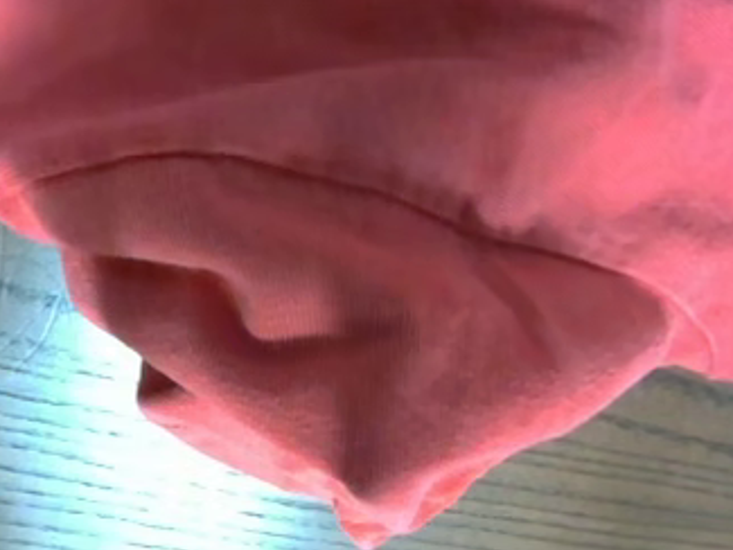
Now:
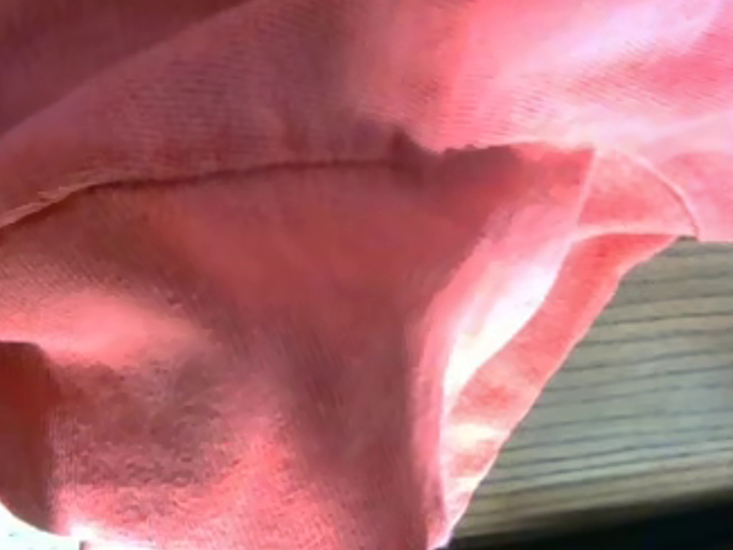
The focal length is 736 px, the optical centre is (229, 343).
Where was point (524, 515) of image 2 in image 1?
out of view
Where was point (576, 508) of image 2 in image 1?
out of view
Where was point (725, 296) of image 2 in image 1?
out of view
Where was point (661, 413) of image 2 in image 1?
out of view
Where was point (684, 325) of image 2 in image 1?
out of view
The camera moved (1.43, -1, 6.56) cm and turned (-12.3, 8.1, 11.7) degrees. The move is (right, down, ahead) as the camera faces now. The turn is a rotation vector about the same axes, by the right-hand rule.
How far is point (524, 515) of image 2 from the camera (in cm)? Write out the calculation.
In image 1: out of view, so can't triangulate
Depth ~ 21.7 cm
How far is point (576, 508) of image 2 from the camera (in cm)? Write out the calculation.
In image 1: out of view, so can't triangulate
Depth ~ 22.3 cm
